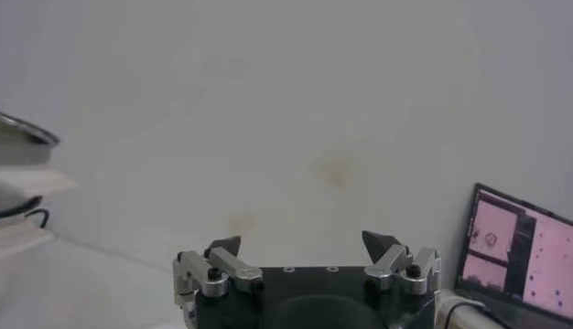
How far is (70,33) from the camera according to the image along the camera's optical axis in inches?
23.76

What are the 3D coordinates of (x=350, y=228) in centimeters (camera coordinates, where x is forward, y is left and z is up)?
(67.1, -14.3, -14.4)

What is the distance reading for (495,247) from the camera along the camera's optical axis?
2.271 feet

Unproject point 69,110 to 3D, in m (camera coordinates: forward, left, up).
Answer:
(0.601, 0.433, 0.108)

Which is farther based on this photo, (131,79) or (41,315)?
(131,79)

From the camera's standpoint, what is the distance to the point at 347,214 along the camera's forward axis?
67.1cm

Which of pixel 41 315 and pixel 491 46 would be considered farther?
pixel 491 46

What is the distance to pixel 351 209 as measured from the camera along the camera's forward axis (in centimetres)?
67.2

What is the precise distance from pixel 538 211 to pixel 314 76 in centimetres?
64.4

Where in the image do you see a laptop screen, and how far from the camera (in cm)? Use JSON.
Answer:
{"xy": [521, 257], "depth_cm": 70.1}

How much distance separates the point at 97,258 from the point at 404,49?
0.775 metres

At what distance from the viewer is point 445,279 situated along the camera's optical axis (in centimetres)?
69.0

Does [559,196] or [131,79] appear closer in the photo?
[131,79]

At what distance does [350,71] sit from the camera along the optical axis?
26.42 inches

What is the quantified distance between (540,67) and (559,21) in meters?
0.121

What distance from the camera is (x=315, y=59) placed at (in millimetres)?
660

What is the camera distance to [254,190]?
644 mm

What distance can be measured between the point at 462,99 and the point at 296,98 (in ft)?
1.314
